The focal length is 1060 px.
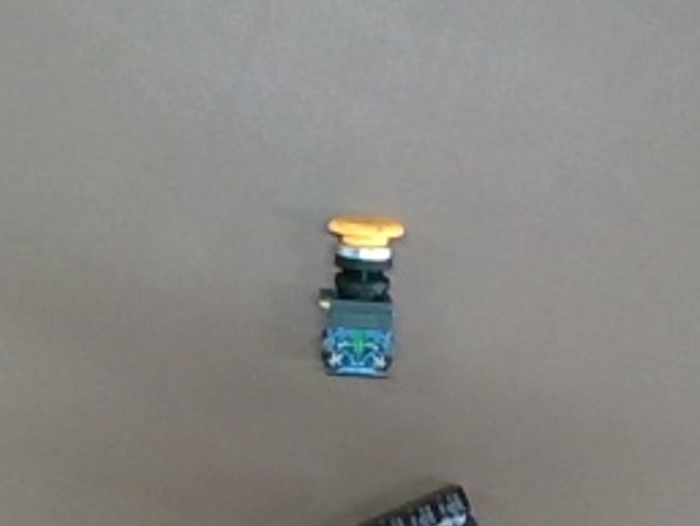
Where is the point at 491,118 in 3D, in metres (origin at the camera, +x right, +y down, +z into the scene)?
(0.073, -0.075, 0.553)

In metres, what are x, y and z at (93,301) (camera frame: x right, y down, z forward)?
(-0.136, 0.020, 0.557)

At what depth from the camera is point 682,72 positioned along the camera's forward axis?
1.817 feet

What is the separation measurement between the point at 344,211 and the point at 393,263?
0.124 feet

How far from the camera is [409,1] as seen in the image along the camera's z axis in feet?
1.79

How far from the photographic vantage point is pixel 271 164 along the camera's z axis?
0.55m

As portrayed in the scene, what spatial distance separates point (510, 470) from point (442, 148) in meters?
0.18

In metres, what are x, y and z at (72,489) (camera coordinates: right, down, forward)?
(-0.151, 0.123, 0.567)

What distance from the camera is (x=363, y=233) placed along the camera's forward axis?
52.9cm

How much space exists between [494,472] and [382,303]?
11.9 centimetres

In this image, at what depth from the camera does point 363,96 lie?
0.55m

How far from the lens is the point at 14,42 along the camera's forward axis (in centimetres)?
54.1

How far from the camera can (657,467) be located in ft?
1.89

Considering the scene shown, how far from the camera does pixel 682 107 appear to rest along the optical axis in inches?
21.88

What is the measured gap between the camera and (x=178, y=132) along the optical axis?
1.801 feet

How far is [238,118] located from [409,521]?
230mm

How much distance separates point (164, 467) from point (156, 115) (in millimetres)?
188

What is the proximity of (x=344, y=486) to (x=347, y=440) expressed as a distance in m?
0.03
